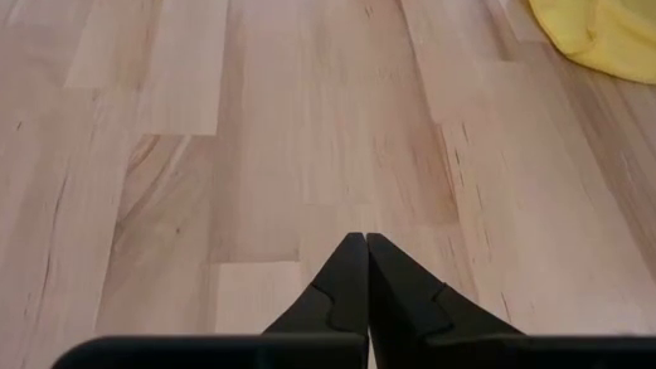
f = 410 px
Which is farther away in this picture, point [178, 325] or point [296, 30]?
point [296, 30]
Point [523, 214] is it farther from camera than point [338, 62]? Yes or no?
no
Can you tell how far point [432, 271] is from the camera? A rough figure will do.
22 cm
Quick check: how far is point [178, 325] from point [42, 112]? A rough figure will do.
15 cm
